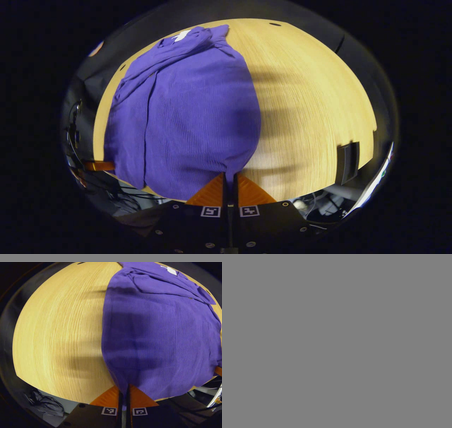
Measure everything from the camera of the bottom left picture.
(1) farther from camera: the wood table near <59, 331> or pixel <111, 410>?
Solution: wood table near <59, 331>
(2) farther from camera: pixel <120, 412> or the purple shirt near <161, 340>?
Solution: purple shirt near <161, 340>
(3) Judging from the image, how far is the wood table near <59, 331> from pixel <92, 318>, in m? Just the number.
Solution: 0.068
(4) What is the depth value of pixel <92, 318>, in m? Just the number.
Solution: 0.139
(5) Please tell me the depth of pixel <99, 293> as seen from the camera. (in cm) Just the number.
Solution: 14.4
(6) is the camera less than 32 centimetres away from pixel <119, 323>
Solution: Yes.
